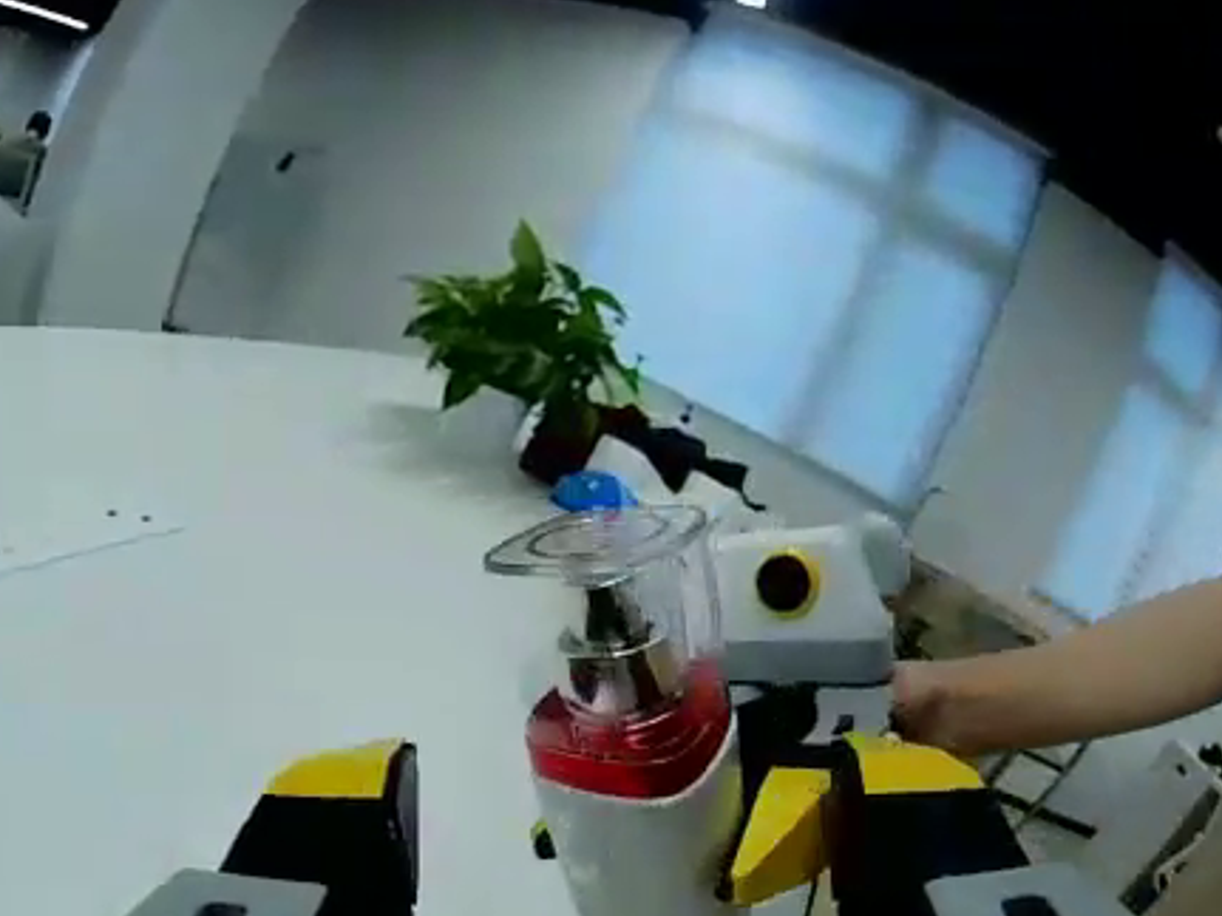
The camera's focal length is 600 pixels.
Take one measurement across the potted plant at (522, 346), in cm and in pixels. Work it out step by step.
Physical span ~ 35.3 cm
Edges: (437, 276), (600, 412)
Span in pixels = sqrt((600 - 437)**2 + (412 - 276)**2) = 212 px
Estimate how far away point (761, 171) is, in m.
2.042
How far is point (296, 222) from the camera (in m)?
2.449
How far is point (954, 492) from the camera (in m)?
1.977
